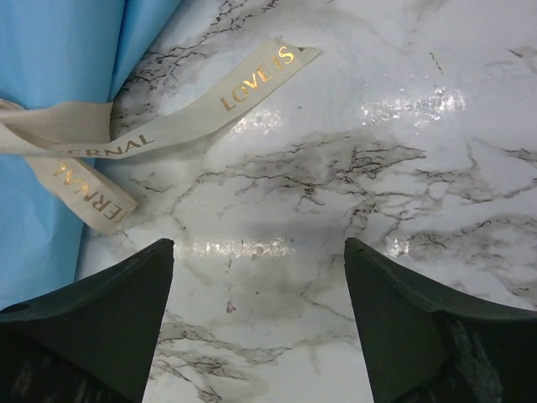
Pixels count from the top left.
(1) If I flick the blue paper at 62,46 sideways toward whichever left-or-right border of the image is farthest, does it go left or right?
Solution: right
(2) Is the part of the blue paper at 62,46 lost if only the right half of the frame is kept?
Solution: yes
